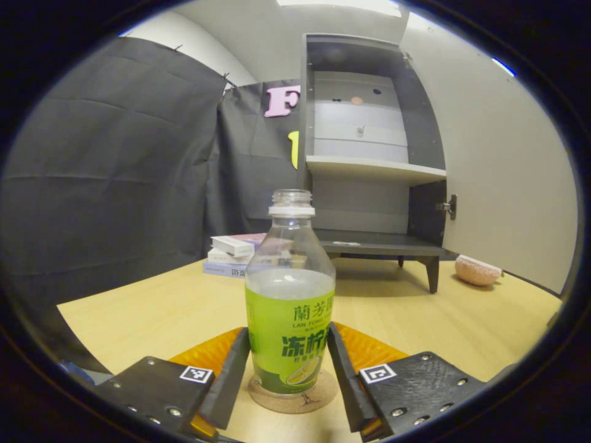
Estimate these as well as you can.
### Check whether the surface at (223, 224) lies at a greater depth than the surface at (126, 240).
Yes

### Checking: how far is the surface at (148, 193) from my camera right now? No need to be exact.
About 28in

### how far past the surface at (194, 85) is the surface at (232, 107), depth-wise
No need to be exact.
About 11in

